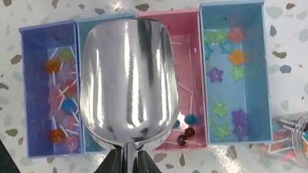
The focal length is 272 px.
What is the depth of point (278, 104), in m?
0.38
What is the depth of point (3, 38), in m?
0.42
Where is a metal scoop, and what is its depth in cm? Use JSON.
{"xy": [126, 83], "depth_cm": 13.2}
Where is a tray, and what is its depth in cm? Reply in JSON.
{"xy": [232, 4], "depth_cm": 31.2}
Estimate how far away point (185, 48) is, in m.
0.39
